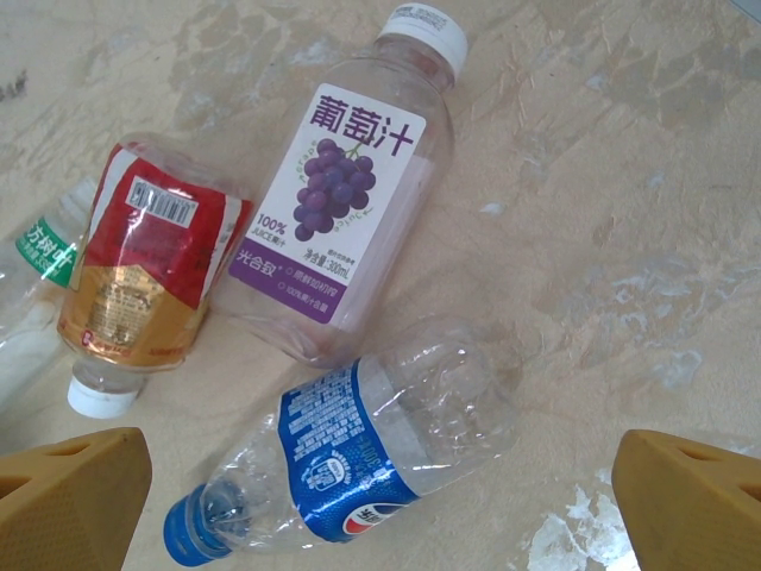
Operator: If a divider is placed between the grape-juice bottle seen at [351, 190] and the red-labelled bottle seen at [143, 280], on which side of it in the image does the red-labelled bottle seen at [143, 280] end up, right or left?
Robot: Left
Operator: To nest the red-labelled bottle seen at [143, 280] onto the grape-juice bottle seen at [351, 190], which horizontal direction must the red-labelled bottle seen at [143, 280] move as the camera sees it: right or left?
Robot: Right
